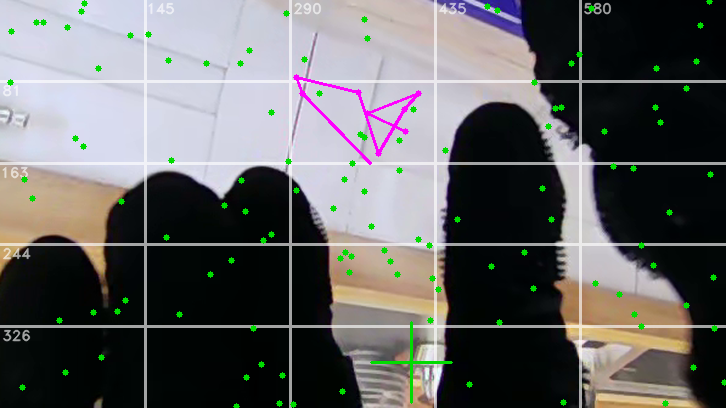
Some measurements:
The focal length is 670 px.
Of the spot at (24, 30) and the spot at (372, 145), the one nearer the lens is the spot at (24, 30).
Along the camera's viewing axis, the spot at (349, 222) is 17.0 inches out.
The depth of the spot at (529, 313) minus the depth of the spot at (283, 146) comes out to -11.5 inches.
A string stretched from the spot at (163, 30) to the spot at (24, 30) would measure 2.6 inches.
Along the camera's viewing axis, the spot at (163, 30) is 13.4 inches out.
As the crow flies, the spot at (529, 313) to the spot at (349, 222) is 12.8 inches.
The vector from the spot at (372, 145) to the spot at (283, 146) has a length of 2.6 inches.
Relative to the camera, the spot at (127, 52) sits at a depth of 13.2 inches.
